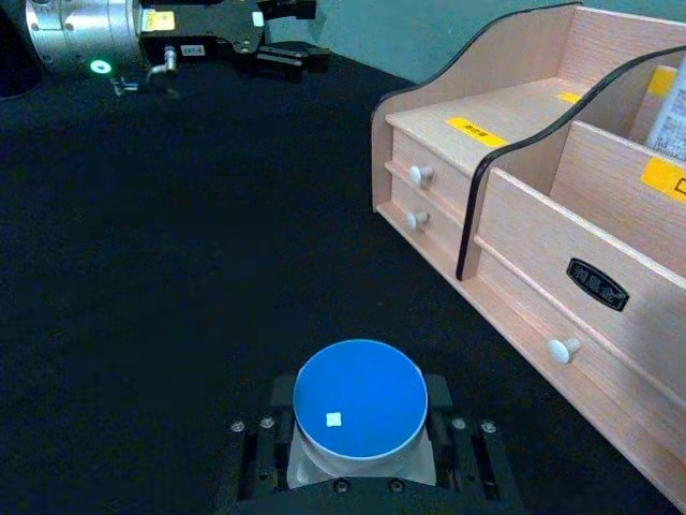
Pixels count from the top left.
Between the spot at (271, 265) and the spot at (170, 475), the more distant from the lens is the spot at (271, 265).
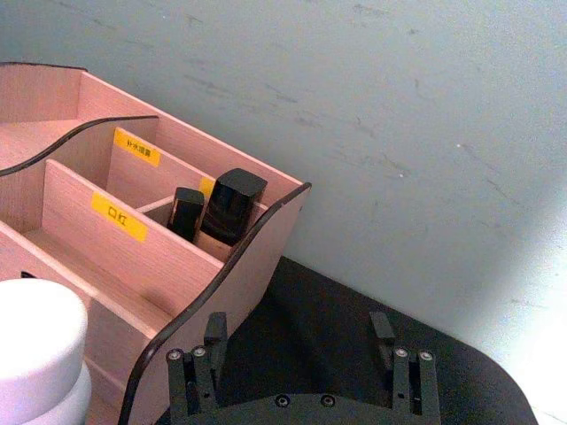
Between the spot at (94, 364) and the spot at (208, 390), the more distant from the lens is the spot at (94, 364).
